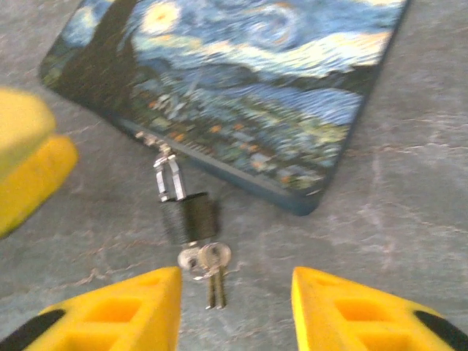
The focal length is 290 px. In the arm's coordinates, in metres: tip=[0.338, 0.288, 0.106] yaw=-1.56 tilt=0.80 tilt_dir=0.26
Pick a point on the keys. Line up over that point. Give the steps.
Keys: pixel (208, 263)
Spot straight below the gripper: (273, 274)
Gap right in the picture ≈ -0.042 m
Gap up in the picture ≈ 0.006 m
Picture right, in the arm's axes = (cos(yaw), sin(yaw)) = (cos(-1.56), sin(-1.56)) = (0.011, -1.000)
Picture up, in the arm's axes = (-sin(yaw), cos(yaw)) = (1.000, 0.011)
Move = gap right × picture right + gap up × picture up = -0.042 × (0.011, -1.000) + 0.006 × (1.000, 0.011) = (0.006, 0.042) m
Goal = tip + move = (0.338, 0.288) + (0.006, 0.042) = (0.344, 0.330) m
Distance to move = √(0.006² + 0.042²) = 0.042 m
Lined up to begin with (within 0.02 m)? 0.042 ≥ 0.02, so no
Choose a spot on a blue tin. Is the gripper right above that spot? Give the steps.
Blue tin: pixel (241, 88)
Spot straight below the gripper: (273, 274)
Gap right in the picture ≈ -0.001 m
Gap up in the picture ≈ 0.080 m
Picture right, in the arm's axes = (cos(yaw), sin(yaw)) = (cos(-1.56), sin(-1.56)) = (0.011, -1.000)
Picture up, in the arm's axes = (-sin(yaw), cos(yaw)) = (1.000, 0.011)
Move = gap right × picture right + gap up × picture up = -0.001 × (0.011, -1.000) + 0.080 × (1.000, 0.011) = (0.080, 0.002) m
Goal = tip + move = (0.338, 0.288) + (0.080, 0.002) = (0.418, 0.290) m
Distance to move = √(0.080² + 0.002²) = 0.080 m
Lined up (within 0.02 m)? 0.080 ≥ 0.02, so no
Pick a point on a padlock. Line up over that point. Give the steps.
Padlock: pixel (189, 216)
Spot straight below the gripper: (273, 274)
Gap right in the picture ≈ -0.046 m
Gap up in the picture ≈ 0.032 m
Picture right, in the arm's axes = (cos(yaw), sin(yaw)) = (cos(-1.56), sin(-1.56)) = (0.011, -1.000)
Picture up, in the arm's axes = (-sin(yaw), cos(yaw)) = (1.000, 0.011)
Move = gap right × picture right + gap up × picture up = -0.046 × (0.011, -1.000) + 0.032 × (1.000, 0.011) = (0.031, 0.046) m
Goal = tip + move = (0.338, 0.288) + (0.031, 0.046) = (0.369, 0.334) m
Distance to move = √(0.031² + 0.046²) = 0.055 m
Lined up to begin with (within 0.02 m)? 0.055 ≥ 0.02, so no
